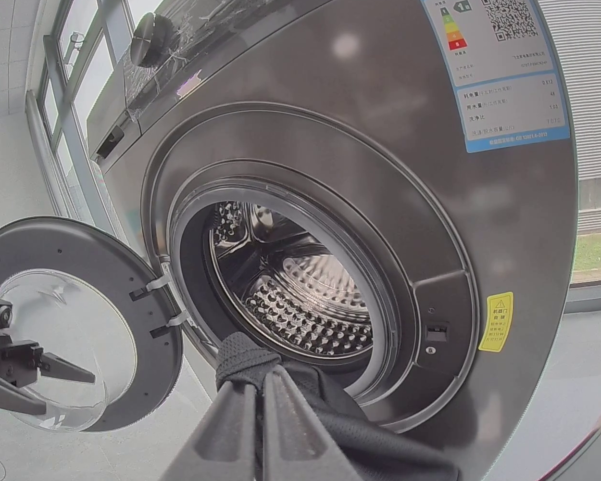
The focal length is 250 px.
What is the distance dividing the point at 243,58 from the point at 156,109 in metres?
0.13

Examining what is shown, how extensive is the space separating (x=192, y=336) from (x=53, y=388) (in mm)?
308

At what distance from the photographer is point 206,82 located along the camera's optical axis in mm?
184

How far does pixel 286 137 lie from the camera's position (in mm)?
185

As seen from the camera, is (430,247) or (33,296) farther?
(33,296)

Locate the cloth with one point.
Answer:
(367, 458)

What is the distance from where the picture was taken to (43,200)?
2.24 metres

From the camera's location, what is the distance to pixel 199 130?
8.59 inches

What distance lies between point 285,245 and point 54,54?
322.9 cm

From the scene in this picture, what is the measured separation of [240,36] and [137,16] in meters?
1.63

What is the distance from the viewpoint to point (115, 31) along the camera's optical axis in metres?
0.89

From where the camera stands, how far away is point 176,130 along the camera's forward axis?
228 millimetres

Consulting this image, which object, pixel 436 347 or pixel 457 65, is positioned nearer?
pixel 457 65

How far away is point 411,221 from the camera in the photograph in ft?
0.56

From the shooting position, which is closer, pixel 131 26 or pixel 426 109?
pixel 426 109

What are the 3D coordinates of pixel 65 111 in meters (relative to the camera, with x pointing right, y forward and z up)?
(-2.327, 1.645, 1.329)

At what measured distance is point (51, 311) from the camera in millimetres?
272

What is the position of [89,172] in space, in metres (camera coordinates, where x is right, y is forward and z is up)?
(-2.006, 1.824, 0.661)

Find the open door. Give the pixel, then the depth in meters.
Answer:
(78,316), 0.297 meters
